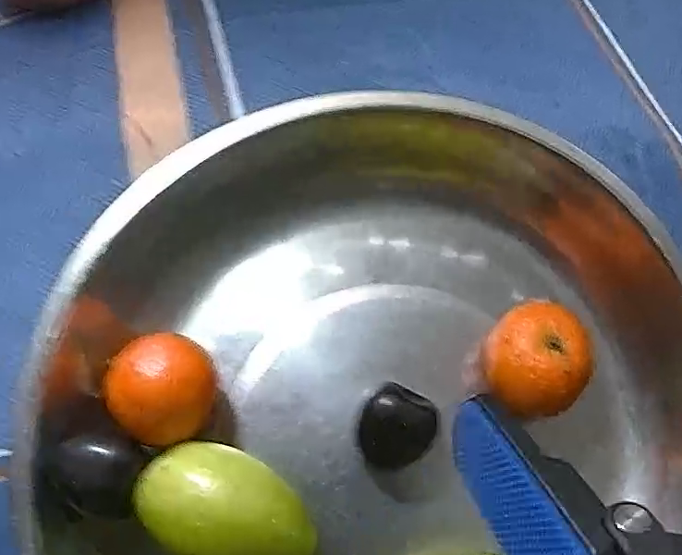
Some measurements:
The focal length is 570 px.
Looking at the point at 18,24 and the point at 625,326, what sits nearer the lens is the point at 625,326.
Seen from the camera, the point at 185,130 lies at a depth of 20.9 cm.
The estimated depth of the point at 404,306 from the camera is 19.9 cm.
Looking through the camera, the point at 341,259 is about 20.2 cm away.
